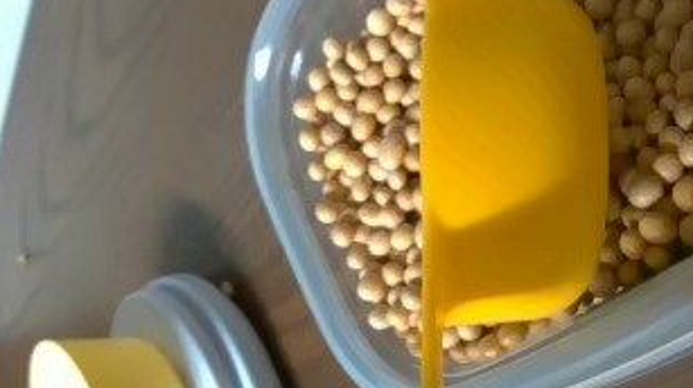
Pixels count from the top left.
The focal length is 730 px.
closest between the spot at (461, 276) and the spot at (260, 280): the spot at (461, 276)
the spot at (303, 334) depth (from camera): 342 mm
lens-to-spot at (328, 228) distance: 201 mm
